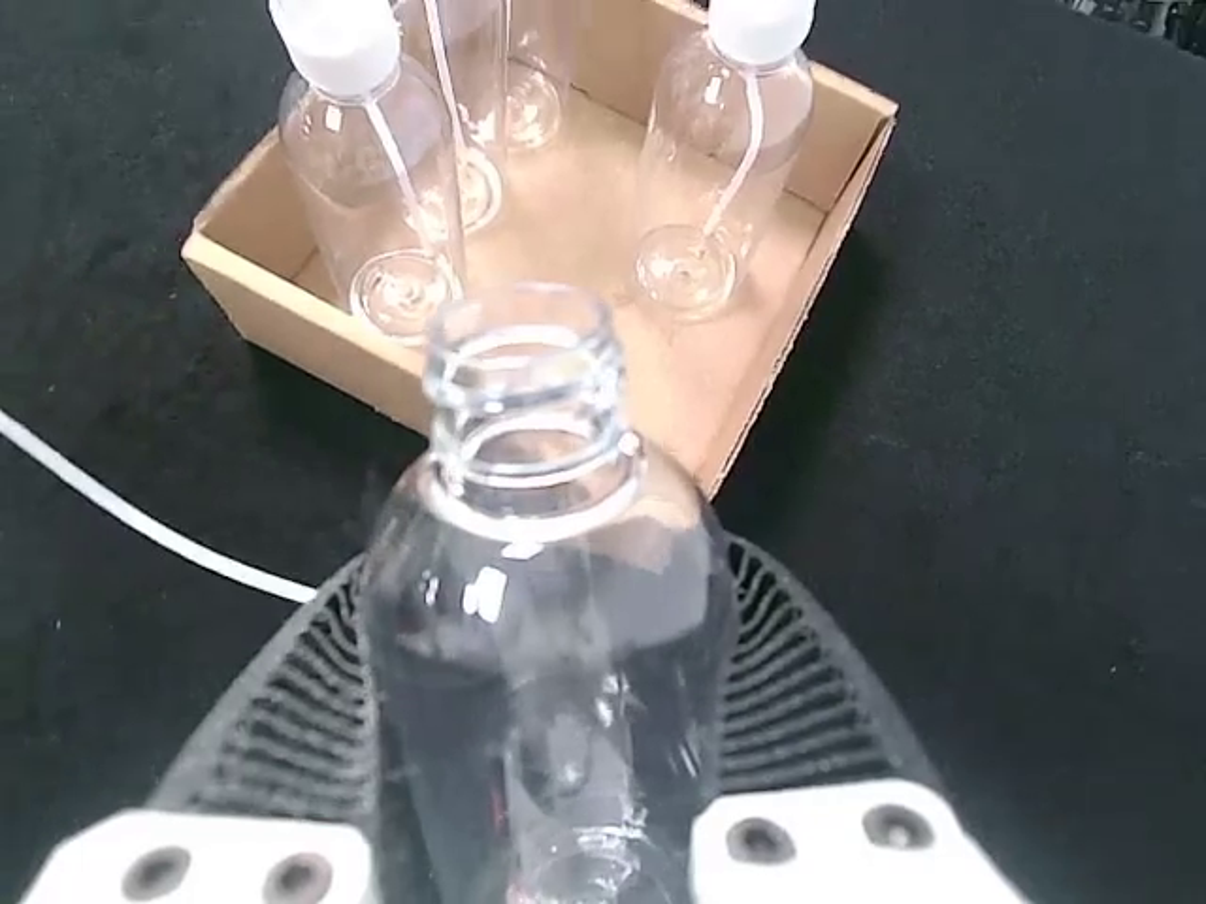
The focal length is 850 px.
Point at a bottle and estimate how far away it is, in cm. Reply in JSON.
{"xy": [735, 85], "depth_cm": 21.1}
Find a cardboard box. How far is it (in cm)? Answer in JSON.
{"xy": [701, 377], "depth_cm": 28.2}
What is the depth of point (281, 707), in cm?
9.6
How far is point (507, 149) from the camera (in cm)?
30.4
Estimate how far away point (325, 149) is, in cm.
20.1
